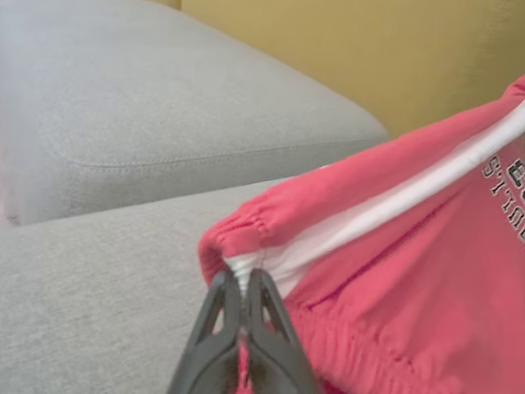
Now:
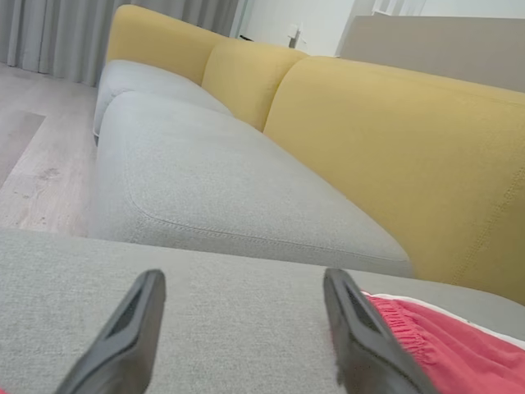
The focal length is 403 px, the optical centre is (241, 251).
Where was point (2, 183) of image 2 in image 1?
out of view
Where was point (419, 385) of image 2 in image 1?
on the gripper
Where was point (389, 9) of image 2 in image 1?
out of view
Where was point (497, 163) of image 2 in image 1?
out of view
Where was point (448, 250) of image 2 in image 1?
[428, 111]
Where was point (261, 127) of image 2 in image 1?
[177, 4]
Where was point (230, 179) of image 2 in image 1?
[165, 87]
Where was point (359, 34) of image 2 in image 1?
out of view
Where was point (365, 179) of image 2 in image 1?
[317, 45]
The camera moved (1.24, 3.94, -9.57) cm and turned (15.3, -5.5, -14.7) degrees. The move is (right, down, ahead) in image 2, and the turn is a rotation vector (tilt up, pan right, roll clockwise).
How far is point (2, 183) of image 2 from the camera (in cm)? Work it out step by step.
Match in image 1: out of view, so can't triangulate
Estimated depth ≈ 122.5 cm
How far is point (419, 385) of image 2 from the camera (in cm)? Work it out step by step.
Match in image 1: it moves with the camera, so can't triangulate
Estimated depth ≈ 7.0 cm
